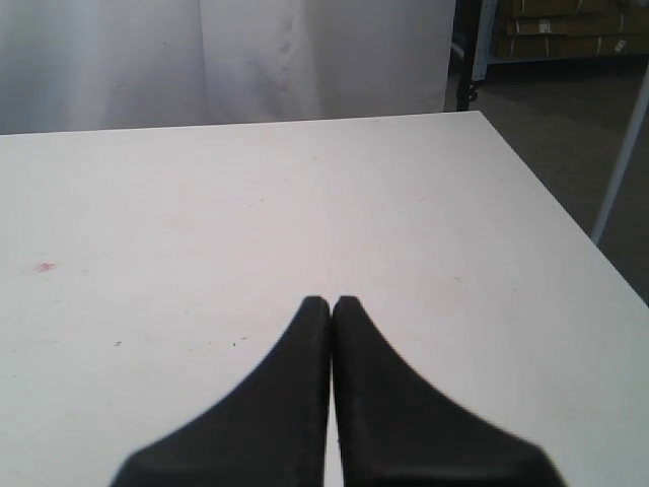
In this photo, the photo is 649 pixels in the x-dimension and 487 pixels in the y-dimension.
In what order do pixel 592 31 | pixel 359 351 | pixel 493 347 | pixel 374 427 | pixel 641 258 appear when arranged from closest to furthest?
pixel 374 427 < pixel 359 351 < pixel 493 347 < pixel 641 258 < pixel 592 31

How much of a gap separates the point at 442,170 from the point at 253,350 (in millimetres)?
313

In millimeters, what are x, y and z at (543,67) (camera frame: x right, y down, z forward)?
(1395, -991, 3203)

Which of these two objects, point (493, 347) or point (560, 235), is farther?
point (560, 235)

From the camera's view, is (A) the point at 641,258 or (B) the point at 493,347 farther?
(A) the point at 641,258

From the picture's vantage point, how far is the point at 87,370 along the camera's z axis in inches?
13.41

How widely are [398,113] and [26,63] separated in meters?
0.63

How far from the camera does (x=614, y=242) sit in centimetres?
169.5

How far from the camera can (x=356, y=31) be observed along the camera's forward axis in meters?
0.86

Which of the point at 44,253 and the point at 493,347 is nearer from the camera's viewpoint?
the point at 493,347

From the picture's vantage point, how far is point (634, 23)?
9.598 feet

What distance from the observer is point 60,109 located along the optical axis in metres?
0.82

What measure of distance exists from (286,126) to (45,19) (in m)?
0.42

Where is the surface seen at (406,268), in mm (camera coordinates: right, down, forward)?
(70, 38, 422)

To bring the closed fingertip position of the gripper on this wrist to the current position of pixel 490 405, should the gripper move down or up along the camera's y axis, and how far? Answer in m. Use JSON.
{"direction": "down", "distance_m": 0.079}

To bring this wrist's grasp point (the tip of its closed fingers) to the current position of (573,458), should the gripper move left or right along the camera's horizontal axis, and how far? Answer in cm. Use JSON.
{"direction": "right", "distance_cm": 13.8}

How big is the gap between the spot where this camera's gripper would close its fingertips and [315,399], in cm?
4.8

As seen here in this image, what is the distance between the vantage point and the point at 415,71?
926 mm

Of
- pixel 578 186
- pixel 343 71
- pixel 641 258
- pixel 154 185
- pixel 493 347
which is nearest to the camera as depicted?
pixel 493 347

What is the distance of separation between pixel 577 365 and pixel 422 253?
0.15 meters

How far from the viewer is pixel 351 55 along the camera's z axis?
2.885ft

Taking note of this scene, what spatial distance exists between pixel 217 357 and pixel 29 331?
146 millimetres

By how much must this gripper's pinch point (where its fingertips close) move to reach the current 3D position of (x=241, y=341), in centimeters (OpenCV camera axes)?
(-6.0, 5.1, 23.8)

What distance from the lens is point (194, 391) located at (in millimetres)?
325

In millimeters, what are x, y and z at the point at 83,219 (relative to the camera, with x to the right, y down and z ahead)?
(-235, -4, 493)

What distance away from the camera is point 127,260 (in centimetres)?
43.9

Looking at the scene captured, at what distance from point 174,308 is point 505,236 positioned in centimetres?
29.3
